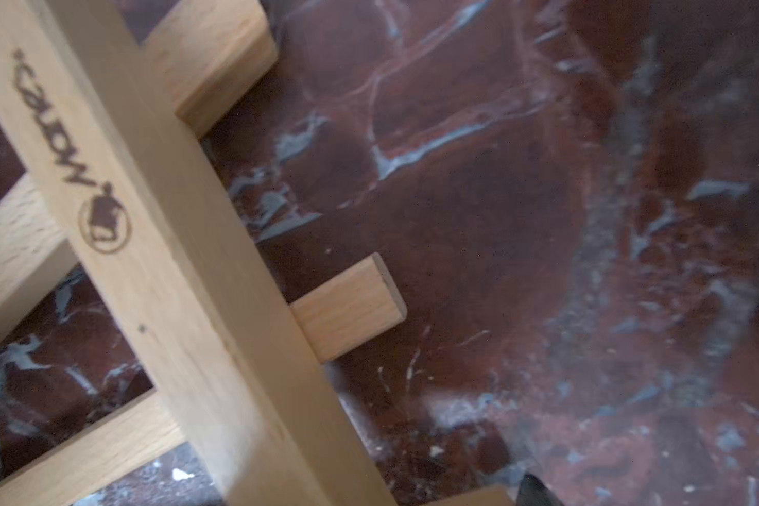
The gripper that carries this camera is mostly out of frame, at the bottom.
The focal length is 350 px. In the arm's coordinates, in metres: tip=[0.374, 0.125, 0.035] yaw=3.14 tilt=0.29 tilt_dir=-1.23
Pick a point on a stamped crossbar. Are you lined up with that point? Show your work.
Stamped crossbar: pixel (148, 247)
Going straight down, the gripper lands at: (400, 430)
Gap right in the image: about -0.045 m
Gap up in the image: about 0.063 m
Image right, in the arm's axes = (cos(yaw), sin(yaw)) = (cos(3.14), sin(3.14)) = (-1.000, 0.002)
Image up, in the arm's axes = (-sin(yaw), cos(yaw)) = (-0.002, -1.000)
Move = gap right * image right + gap up * image up = -0.045 * (-1.000, 0.002) + 0.063 * (-0.002, -1.000) = (0.045, -0.063) m
Target = tip + move = (0.374, 0.125) + (0.045, -0.063) = (0.419, 0.062) m
Distance to move = sqrt(0.045^2 + (-0.063)^2) = 0.077 m
Lined up (within 0.02 m)? 0.077 >= 0.02, so no
